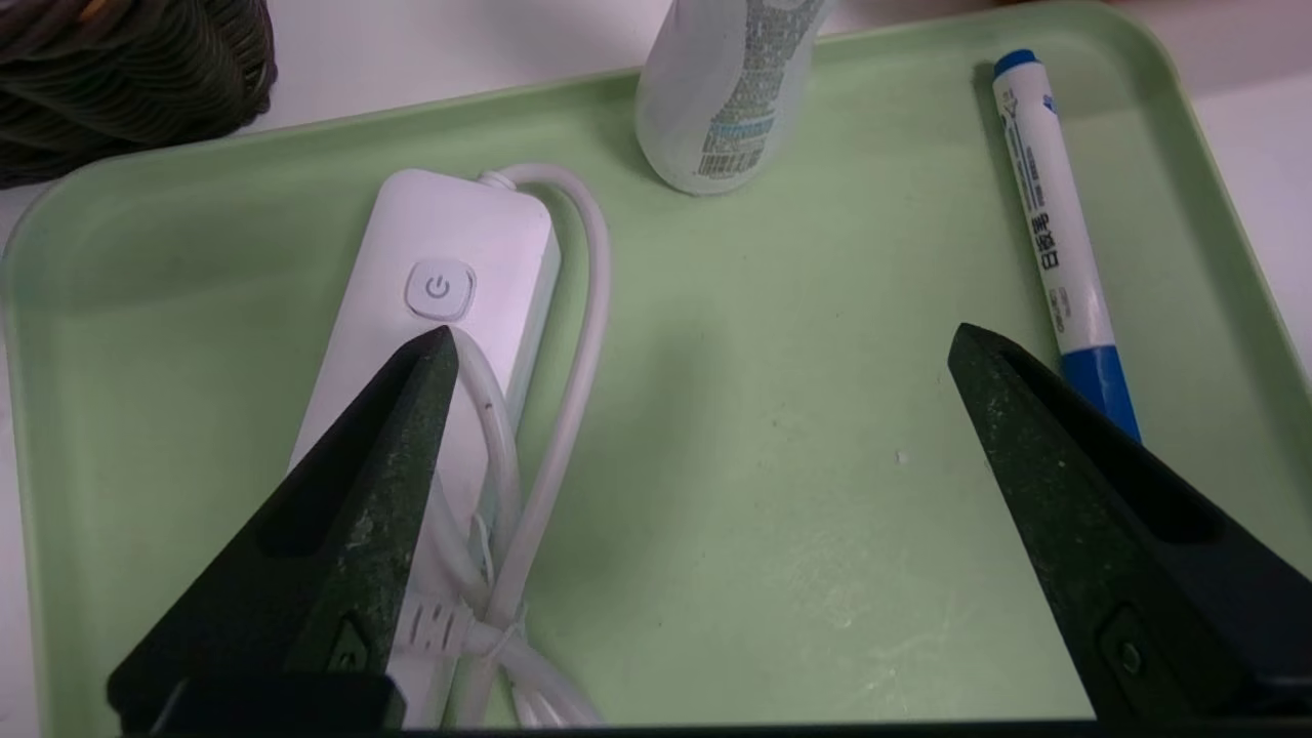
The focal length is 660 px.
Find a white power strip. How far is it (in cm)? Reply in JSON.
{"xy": [451, 236], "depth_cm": 17.8}
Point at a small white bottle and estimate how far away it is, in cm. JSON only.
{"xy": [728, 93], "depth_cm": 16.3}
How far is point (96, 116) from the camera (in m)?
0.17
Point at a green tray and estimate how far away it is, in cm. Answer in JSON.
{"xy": [779, 534], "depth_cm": 20.1}
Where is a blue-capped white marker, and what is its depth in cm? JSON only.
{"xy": [1051, 226], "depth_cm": 21.3}
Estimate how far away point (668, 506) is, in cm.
20.0
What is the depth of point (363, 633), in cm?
8.0
